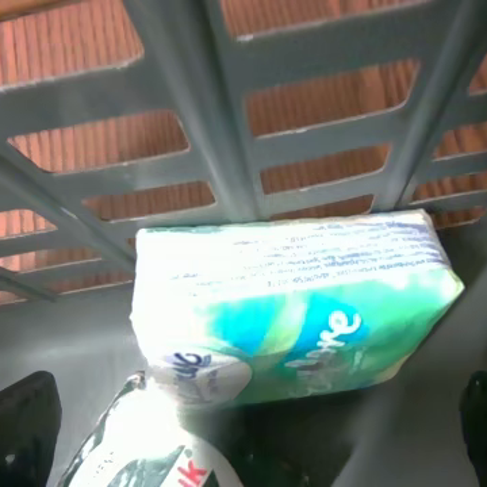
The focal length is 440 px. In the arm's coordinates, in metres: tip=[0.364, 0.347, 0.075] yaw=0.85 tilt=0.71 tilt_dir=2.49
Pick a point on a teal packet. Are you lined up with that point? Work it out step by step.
Teal packet: pixel (287, 309)
Spot straight below the gripper: (256, 394)
Offset right in the picture ≈ 0.008 m
Offset up in the picture ≈ 0.019 m
Picture right, in the arm's axes = (cos(yaw), sin(yaw)) = (cos(0.85), sin(0.85)) = (0.660, 0.751)
Picture up, in the arm's axes = (-sin(yaw), cos(yaw)) = (-0.751, 0.660)
Move = offset right × picture right + offset up × picture up = 0.008 × (0.660, 0.751) + 0.019 × (-0.751, 0.660) = (-0.009, 0.019) m
Goal = tip + move = (0.364, 0.347) + (-0.009, 0.019) = (0.355, 0.366) m
Distance to move = √((-0.009)² + 0.019²) = 0.021 m
Lined up (within 0.02 m)? 0.021 ≥ 0.02, so no
